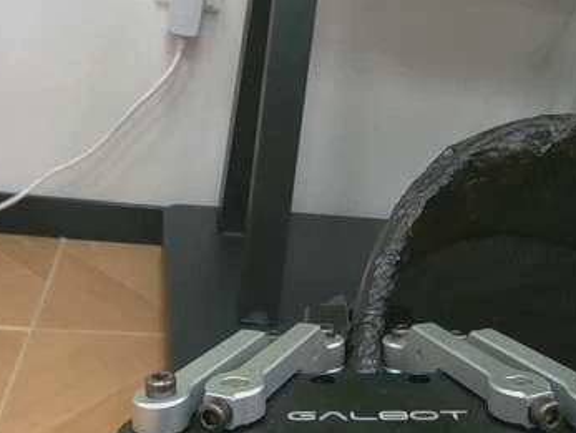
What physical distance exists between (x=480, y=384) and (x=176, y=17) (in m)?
0.756

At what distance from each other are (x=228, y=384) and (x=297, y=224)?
2.527 ft

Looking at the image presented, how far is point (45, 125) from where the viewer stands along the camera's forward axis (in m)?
0.888

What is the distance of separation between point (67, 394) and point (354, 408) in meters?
0.583

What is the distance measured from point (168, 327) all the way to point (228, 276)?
0.119m

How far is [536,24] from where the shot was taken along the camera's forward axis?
3.045 feet

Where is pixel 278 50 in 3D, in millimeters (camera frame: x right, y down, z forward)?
(-10, -155, 603)

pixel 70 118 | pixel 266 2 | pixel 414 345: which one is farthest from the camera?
pixel 70 118

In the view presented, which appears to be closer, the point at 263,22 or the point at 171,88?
the point at 263,22

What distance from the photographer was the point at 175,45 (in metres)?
0.869

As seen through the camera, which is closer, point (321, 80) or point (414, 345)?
point (414, 345)

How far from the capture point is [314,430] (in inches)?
5.31

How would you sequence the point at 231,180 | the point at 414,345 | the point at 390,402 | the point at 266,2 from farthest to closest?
the point at 231,180 → the point at 266,2 → the point at 414,345 → the point at 390,402

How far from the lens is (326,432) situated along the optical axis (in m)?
0.134

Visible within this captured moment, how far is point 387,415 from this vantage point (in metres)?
0.139

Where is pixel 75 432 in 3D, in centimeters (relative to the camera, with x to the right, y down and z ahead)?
(-19.2, 19.5, 61.8)

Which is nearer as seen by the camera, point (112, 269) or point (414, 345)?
point (414, 345)

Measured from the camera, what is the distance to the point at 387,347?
18.5cm

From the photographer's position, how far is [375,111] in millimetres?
946

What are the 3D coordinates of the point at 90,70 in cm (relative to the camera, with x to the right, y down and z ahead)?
(-26.1, -19.4, 86.7)

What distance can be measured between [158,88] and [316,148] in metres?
0.239

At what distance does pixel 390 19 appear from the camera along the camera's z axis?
893 mm

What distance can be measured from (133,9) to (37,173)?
0.263 m
